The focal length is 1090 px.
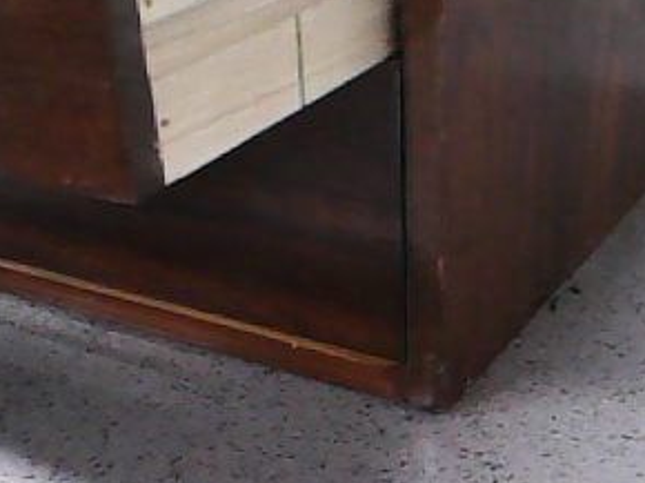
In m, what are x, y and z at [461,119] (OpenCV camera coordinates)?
(0.040, -0.035, 0.313)

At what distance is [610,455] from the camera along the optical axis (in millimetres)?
322

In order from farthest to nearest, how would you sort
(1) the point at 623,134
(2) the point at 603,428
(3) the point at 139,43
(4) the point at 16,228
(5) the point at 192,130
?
(1) the point at 623,134 → (4) the point at 16,228 → (2) the point at 603,428 → (5) the point at 192,130 → (3) the point at 139,43

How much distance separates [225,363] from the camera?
380 mm

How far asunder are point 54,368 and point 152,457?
72 millimetres

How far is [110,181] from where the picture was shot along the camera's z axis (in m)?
0.227

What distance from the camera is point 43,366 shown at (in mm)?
390

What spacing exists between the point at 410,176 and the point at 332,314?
6.0cm

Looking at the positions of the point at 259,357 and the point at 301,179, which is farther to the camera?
the point at 259,357

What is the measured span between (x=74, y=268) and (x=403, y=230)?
0.148m

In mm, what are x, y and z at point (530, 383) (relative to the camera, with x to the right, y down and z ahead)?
(68, 47, 358)

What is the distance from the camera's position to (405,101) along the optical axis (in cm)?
30.7

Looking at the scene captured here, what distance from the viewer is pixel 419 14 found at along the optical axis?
295 mm

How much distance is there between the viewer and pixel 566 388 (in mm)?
354

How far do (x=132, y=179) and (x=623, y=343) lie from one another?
0.215 meters

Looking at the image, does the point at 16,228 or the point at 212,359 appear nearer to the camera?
the point at 212,359

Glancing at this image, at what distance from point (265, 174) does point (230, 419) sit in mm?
80

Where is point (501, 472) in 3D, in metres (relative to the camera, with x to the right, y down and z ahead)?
(0.052, 0.067, 0.317)

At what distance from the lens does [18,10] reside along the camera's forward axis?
0.222 meters

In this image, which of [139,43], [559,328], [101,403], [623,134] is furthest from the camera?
[623,134]

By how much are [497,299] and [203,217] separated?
0.333ft

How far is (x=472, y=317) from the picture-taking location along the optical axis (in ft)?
1.140

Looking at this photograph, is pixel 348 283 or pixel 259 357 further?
pixel 259 357
